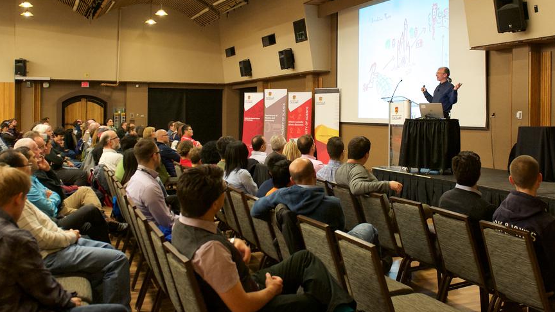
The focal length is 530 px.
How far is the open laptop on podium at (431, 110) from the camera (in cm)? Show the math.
Edge pixels: (419, 110), (443, 110)
Real span ≈ 29.9 cm
Span in pixels = 443 − 419 = 24 px
Depth = focal length × real span / span in pixels = 530 × 29.9 / 24 = 660.3 cm
